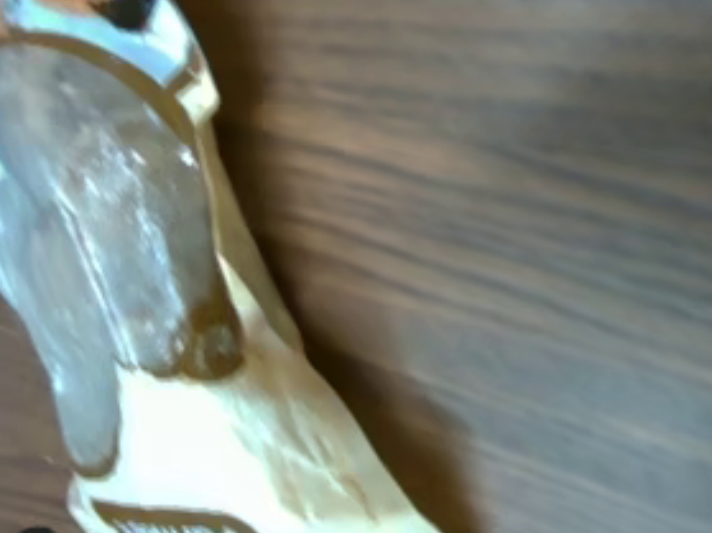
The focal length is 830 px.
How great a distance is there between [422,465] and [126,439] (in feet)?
0.278

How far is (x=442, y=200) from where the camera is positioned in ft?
0.675

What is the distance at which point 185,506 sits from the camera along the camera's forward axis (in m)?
0.238

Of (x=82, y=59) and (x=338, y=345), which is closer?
(x=82, y=59)

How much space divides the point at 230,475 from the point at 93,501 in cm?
6.0

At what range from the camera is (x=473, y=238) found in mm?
206

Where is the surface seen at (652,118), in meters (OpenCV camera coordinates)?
(0.064, -0.032, 0.175)

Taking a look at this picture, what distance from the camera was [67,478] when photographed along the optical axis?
0.332 metres

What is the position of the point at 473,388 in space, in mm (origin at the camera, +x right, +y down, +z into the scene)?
(33, 34, 225)

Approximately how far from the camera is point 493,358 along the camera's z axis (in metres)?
0.218

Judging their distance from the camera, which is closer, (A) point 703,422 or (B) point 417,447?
(A) point 703,422

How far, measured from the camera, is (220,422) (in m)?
0.216

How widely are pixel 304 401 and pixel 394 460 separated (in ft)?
0.143

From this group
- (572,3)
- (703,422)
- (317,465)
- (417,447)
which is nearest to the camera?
(572,3)

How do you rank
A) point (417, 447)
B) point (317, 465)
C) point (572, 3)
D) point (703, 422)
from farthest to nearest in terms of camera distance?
1. point (417, 447)
2. point (317, 465)
3. point (703, 422)
4. point (572, 3)

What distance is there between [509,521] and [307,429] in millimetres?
68

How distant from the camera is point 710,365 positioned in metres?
0.191

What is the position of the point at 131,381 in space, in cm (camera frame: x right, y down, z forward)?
(-5.8, 3.0, 22.2)

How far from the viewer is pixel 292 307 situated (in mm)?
243

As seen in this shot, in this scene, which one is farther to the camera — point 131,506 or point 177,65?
point 131,506

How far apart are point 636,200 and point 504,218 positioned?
3.2 cm

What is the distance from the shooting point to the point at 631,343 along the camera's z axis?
19.8 centimetres

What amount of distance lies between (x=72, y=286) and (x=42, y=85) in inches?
2.03
